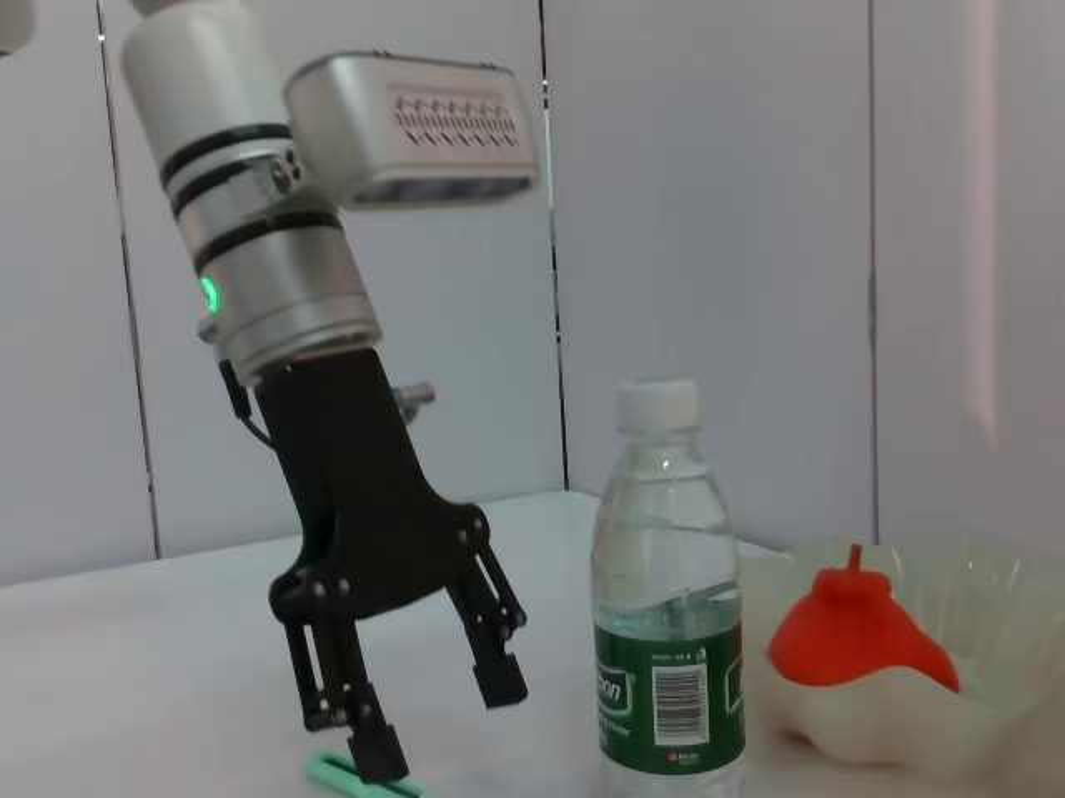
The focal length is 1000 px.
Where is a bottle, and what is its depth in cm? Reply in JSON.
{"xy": [663, 549], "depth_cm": 38.6}
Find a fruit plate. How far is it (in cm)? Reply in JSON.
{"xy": [989, 605], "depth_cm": 54.3}
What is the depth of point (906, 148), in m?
0.648
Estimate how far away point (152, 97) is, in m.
0.357
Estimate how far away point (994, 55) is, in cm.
58.8
